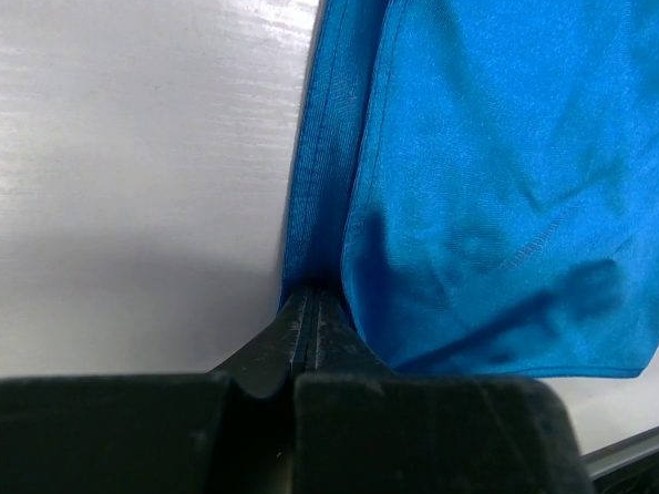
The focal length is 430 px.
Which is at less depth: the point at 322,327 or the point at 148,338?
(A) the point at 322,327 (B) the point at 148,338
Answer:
A
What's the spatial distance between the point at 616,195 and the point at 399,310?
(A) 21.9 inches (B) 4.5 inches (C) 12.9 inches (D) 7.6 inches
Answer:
B
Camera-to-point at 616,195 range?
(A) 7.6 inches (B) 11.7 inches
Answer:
A
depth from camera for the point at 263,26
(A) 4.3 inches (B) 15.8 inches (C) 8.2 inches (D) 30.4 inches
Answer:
A
